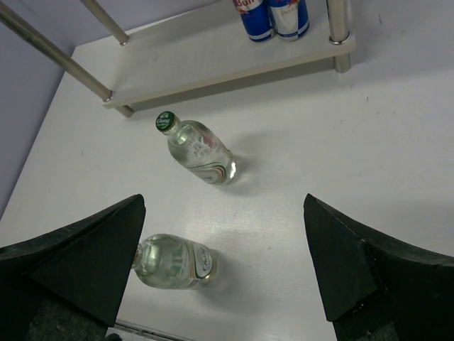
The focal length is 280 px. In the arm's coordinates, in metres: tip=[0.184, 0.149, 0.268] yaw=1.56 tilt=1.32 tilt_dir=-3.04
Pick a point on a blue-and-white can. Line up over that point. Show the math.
Blue-and-white can: pixel (289, 13)
Spot straight below the gripper: (311, 257)
Gap right in the picture ≈ 0.024 m (measured parallel to the ground, though from here the point appears left of the landing spot)
Gap up in the picture ≈ 0.321 m
Picture right, in the arm's axes = (cos(yaw), sin(yaw)) = (cos(1.56), sin(1.56)) = (0.011, 1.000)
Picture up, in the arm's axes = (-sin(yaw), cos(yaw)) = (-1.000, 0.011)
Move = gap right × picture right + gap up × picture up = 0.024 × (0.011, 1.000) + 0.321 × (-1.000, 0.011) = (-0.321, 0.028) m
Goal = tip + move = (0.184, 0.149) + (-0.321, 0.028) = (-0.137, 0.177) m
Distance to move = √((-0.321)² + 0.028²) = 0.322 m
Lined up before the move (within 0.02 m)? 0.322 ≥ 0.02, so no
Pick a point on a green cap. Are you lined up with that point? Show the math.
Green cap: pixel (166, 118)
Spot straight below the gripper: (311, 257)
Gap right in the picture ≈ -0.127 m
Gap up in the picture ≈ 0.149 m
Picture right, in the arm's axes = (cos(yaw), sin(yaw)) = (cos(1.56), sin(1.56)) = (0.011, 1.000)
Picture up, in the arm's axes = (-sin(yaw), cos(yaw)) = (-1.000, 0.011)
Move = gap right × picture right + gap up × picture up = -0.127 × (0.011, 1.000) + 0.149 × (-1.000, 0.011) = (-0.150, -0.125) m
Goal = tip + move = (0.184, 0.149) + (-0.150, -0.125) = (0.034, 0.024) m
Distance to move = √((-0.150)² + (-0.125)²) = 0.195 m
Lined up (within 0.02 m)? 0.195 ≥ 0.02, so no
